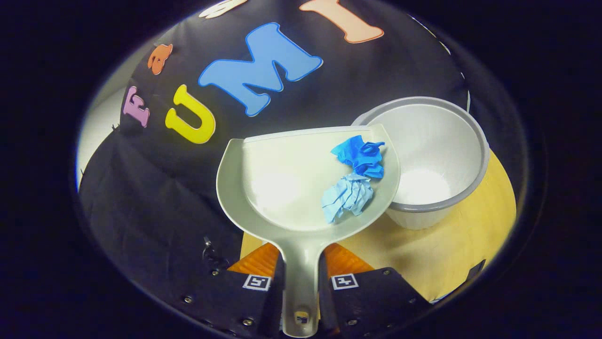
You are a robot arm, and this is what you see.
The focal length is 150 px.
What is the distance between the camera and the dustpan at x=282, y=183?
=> I'd estimate 15.6 cm.
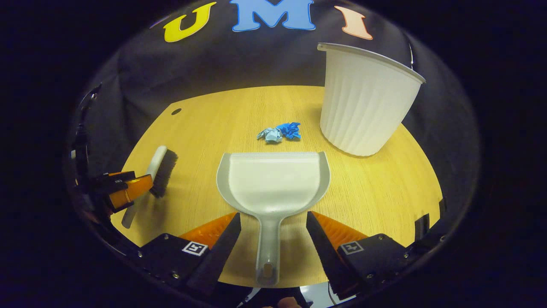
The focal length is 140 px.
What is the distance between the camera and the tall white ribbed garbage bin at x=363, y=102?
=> I'd estimate 14.5 cm.
